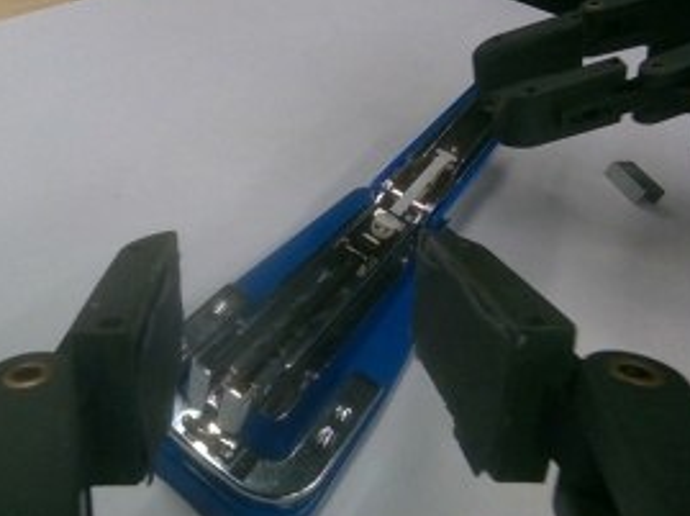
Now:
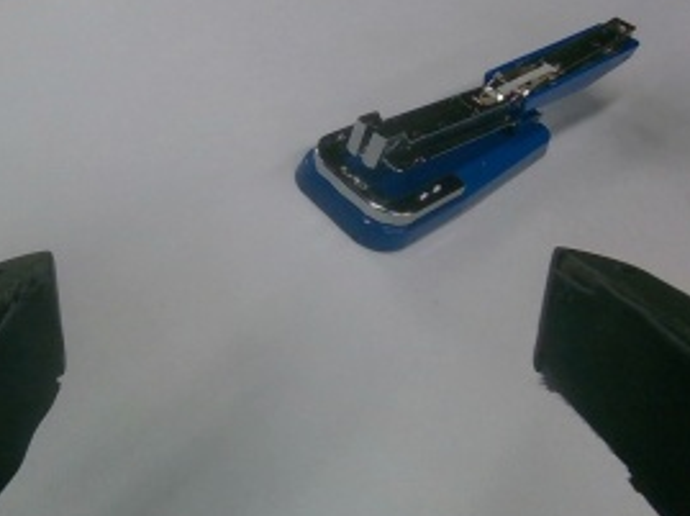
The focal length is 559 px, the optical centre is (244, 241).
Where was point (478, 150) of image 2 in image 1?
[383, 307]
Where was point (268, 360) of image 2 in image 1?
out of view
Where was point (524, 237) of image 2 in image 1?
hidden
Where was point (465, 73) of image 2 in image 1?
[335, 157]
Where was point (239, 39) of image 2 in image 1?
[18, 164]
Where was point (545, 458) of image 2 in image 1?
out of view
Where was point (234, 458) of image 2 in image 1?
out of view
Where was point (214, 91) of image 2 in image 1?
out of view
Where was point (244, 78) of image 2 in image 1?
[27, 234]
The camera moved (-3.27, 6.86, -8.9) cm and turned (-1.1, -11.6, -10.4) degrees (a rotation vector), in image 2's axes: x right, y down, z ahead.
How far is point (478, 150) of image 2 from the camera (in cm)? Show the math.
Match in image 1: (383, 307)
Lens distortion: small
With the camera's turn undone = (383, 307) rotated by (1.1, 11.6, 10.4) degrees = (495, 337)
Shift in y = 337 − 150 = 187 px
Pixels from centre = 337 − 241 = 96 px
Depth = (focal length × move down − pixels from centre × move ahead) ÷ shift = (559 × 6.86 − 96 × (-8.9)) ÷ 187 = (3834.74 − (-854.4)) ÷ 187 = 4689.14 ÷ 187 = 25.1 cm
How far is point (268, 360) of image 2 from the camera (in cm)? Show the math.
Match in image 1: out of view, so can't triangulate
Depth by eye ≈ 18.0 cm
